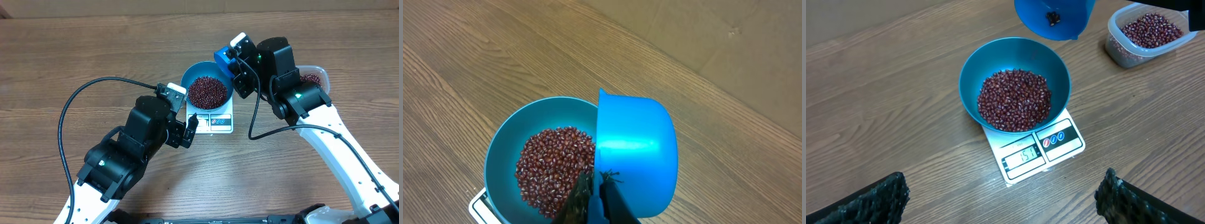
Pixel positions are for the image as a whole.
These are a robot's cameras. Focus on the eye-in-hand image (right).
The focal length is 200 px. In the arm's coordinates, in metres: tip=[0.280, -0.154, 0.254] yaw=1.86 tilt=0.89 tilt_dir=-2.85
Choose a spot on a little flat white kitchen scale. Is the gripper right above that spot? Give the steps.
Little flat white kitchen scale: at (1063, 142)
Going straight down, the gripper lands at: (1005, 200)
Error right in the picture ≈ 0.098 m
Error up in the picture ≈ 0.092 m
Picture right, in the arm's axes = (cos(yaw), sin(yaw)) = (cos(1.86), sin(1.86)) = (-0.285, 0.958)
Picture up, in the arm's axes = (-sin(yaw), cos(yaw)) = (-0.958, -0.285)
Move = error right × picture right + error up × picture up = 0.098 × (-0.285, 0.958) + 0.092 × (-0.958, -0.285) = (-0.116, 0.068) m
New position = tip + move = (0.280, -0.154) + (-0.116, 0.068) = (0.164, -0.086) m
Distance to move = √((-0.116)² + 0.068²) = 0.134 m
Lined up (within 0.02 m)? 0.134 ≥ 0.02, so no
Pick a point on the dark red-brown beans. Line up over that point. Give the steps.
Dark red-brown beans: at (1015, 99)
Going straight down, the gripper lands at: (1005, 200)
Error right in the picture ≈ 0.015 m
Error up in the picture ≈ 0.154 m
Picture right, in the arm's axes = (cos(yaw), sin(yaw)) = (cos(1.86), sin(1.86)) = (-0.285, 0.958)
Picture up, in the arm's axes = (-sin(yaw), cos(yaw)) = (-0.958, -0.285)
Move = error right × picture right + error up × picture up = 0.015 × (-0.285, 0.958) + 0.154 × (-0.958, -0.285) = (-0.152, -0.030) m
New position = tip + move = (0.280, -0.154) + (-0.152, -0.030) = (0.128, -0.184) m
Distance to move = √((-0.152)² + (-0.030)²) = 0.155 m
Lined up already (within 0.02 m)? 0.155 ≥ 0.02, so no
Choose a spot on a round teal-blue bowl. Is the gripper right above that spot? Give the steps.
Round teal-blue bowl: at (969, 81)
Going straight down, the gripper lands at: (1005, 200)
Error right in the picture ≈ -0.060 m
Error up in the picture ≈ 0.177 m
Picture right, in the arm's axes = (cos(yaw), sin(yaw)) = (cos(1.86), sin(1.86)) = (-0.285, 0.958)
Picture up, in the arm's axes = (-sin(yaw), cos(yaw)) = (-0.958, -0.285)
Move = error right × picture right + error up × picture up = -0.060 × (-0.285, 0.958) + 0.177 × (-0.958, -0.285) = (-0.152, -0.108) m
New position = tip + move = (0.280, -0.154) + (-0.152, -0.108) = (0.128, -0.262) m
Distance to move = √((-0.152)² + (-0.108)²) = 0.186 m
Lined up (within 0.02 m)? 0.186 ≥ 0.02, so no
